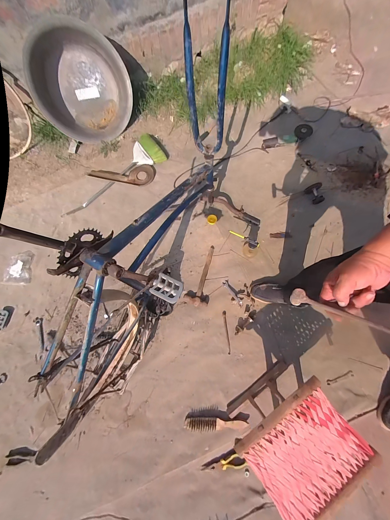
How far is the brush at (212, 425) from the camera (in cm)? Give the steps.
Opposite edges: (184, 424), (249, 424)
Real size across the line of sight ≈ 27.0 cm
Apparent size = 249 - 184 = 65 px
Focal length ≈ 200 px
Depth = focal length * real size / apparent size = 200 * 27.0 / 65 = 83.1 cm
